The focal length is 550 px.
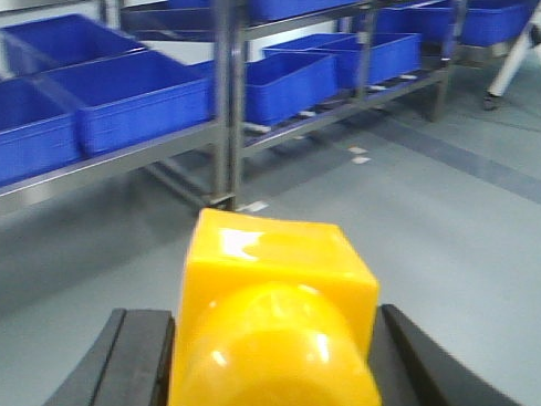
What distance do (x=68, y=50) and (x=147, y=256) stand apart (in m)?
0.933

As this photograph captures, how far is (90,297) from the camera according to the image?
161.3 cm

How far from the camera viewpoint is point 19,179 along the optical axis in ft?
4.612

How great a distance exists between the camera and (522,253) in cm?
190.8

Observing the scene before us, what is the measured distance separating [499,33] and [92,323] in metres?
2.261

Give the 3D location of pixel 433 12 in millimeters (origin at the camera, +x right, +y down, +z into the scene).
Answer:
(801, -942, 2749)

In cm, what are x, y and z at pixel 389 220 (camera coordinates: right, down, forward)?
(44.0, 6.6, 203.8)

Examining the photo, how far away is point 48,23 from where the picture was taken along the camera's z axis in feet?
6.695

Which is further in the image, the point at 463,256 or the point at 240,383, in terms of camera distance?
the point at 463,256

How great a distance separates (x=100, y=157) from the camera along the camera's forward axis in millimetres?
1526

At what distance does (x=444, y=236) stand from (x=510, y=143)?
0.915 meters

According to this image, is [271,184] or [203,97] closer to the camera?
[203,97]

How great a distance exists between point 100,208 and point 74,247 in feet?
0.780

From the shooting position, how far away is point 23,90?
1.597 meters

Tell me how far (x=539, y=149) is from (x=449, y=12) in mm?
780

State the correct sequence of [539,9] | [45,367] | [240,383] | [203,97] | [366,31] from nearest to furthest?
1. [240,383]
2. [45,367]
3. [203,97]
4. [366,31]
5. [539,9]

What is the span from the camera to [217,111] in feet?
5.699

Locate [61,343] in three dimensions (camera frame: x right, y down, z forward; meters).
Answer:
(-0.562, 0.378, 1.463)

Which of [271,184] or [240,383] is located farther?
[271,184]

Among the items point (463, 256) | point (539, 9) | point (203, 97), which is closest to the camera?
point (203, 97)

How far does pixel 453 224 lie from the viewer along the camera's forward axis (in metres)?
2.042

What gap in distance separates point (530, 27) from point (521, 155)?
635 mm

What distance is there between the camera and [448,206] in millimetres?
2141
